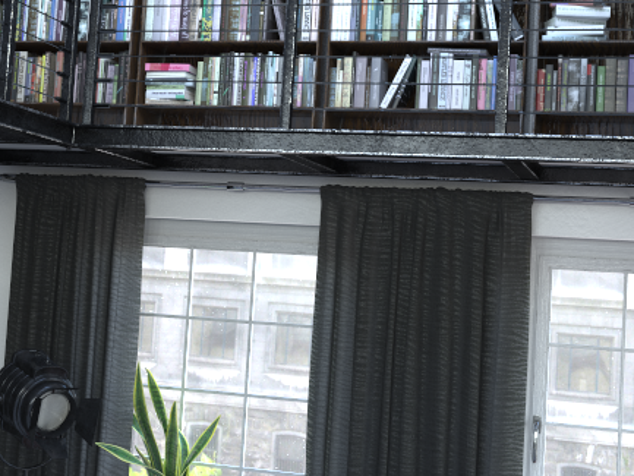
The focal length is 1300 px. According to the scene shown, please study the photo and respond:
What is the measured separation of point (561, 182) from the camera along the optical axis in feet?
18.4

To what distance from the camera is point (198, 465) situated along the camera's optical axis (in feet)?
20.3

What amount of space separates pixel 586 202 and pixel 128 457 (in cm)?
232

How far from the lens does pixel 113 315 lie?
20.1ft

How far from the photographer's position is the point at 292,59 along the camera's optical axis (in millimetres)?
5056

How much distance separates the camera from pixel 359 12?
5684 millimetres

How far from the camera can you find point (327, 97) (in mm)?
5696

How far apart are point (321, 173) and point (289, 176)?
196 millimetres

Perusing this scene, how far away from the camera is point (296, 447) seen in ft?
19.9

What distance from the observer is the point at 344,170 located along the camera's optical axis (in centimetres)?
589

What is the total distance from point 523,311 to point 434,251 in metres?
0.46

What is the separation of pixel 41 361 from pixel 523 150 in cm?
220

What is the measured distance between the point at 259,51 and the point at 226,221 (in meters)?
0.83

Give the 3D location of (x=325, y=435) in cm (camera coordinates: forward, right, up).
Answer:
(580, 4, -87)

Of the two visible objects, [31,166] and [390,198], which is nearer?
[390,198]

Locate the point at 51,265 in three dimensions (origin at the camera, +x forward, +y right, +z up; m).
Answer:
(6.21, -1.28, -0.13)

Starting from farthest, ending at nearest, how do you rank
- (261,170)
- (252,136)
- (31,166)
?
1. (31,166)
2. (261,170)
3. (252,136)

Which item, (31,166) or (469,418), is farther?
(31,166)

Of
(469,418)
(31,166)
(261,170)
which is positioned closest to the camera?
(469,418)

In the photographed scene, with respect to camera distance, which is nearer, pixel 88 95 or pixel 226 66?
pixel 88 95

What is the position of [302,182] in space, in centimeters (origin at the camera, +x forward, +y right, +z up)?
(599, -7, 26)

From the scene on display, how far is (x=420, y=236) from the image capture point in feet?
18.8

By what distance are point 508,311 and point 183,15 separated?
1.97 m
